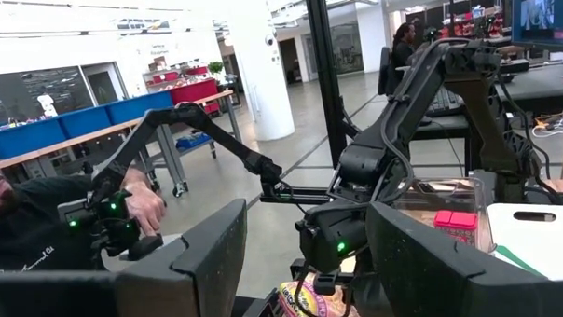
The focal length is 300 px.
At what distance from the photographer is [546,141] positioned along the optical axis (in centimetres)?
255.9

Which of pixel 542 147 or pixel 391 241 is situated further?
pixel 542 147

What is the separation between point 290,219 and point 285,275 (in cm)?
65.7

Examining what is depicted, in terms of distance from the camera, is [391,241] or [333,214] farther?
[333,214]

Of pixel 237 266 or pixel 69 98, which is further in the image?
pixel 69 98

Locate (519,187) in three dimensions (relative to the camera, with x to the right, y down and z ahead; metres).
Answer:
(0.486, 0.060, 0.614)

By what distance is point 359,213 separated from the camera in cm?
35.7

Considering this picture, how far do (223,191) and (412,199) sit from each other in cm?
273.6

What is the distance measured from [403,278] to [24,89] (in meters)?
4.851

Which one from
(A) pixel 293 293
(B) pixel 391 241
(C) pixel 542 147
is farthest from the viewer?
(C) pixel 542 147

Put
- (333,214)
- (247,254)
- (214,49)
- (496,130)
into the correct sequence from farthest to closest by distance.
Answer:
1. (214,49)
2. (247,254)
3. (496,130)
4. (333,214)

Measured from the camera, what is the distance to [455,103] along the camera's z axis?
1.186 m

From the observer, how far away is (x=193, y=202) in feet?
10.260

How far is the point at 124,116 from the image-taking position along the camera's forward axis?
104.67 inches

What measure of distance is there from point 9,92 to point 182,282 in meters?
4.800

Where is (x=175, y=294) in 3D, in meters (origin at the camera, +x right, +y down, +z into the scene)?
(-0.018, 0.023, 0.050)

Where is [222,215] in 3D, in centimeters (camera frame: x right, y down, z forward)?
(-1.7, 1.7, 8.9)

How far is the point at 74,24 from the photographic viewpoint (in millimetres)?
4217

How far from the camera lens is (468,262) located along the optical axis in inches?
2.47

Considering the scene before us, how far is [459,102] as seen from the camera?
3.721ft

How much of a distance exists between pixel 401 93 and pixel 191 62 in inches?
216.46

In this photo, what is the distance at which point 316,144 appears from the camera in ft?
13.050

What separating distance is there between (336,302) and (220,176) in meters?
3.374
